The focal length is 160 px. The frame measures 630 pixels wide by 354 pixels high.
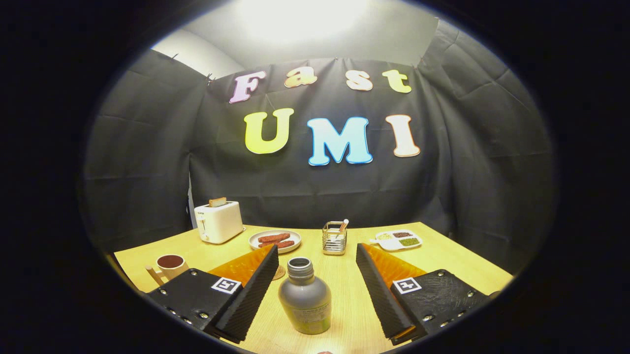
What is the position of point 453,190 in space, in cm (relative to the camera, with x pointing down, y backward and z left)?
(3.7, -60.4, -66.9)

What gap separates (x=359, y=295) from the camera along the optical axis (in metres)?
0.240

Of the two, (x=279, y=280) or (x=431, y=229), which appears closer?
(x=279, y=280)

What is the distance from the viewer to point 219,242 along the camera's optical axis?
49.6 centimetres

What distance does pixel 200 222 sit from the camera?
18.81 inches

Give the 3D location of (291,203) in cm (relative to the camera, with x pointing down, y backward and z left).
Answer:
(11.6, -81.1, 14.4)

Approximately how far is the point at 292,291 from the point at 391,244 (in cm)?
40.3

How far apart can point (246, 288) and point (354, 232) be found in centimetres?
57.1

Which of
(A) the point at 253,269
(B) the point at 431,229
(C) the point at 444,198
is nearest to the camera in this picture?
(A) the point at 253,269

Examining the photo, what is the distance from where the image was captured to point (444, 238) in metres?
0.393

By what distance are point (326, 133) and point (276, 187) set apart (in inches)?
16.13

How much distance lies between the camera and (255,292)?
74mm

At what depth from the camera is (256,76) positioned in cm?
89.1

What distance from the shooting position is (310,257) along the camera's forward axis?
424 mm

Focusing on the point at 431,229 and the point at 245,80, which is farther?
the point at 245,80

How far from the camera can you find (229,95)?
90.2 centimetres

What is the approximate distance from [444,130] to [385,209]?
2.027 feet

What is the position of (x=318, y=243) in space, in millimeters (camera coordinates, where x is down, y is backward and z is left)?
(237, -521, 4)

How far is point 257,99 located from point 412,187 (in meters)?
1.108

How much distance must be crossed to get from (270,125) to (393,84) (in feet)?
2.730

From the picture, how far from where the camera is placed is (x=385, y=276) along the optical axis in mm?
85

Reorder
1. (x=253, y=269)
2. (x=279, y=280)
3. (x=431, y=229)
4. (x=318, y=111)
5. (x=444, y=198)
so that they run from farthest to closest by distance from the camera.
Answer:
(x=318, y=111)
(x=444, y=198)
(x=431, y=229)
(x=279, y=280)
(x=253, y=269)

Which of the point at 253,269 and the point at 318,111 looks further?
the point at 318,111
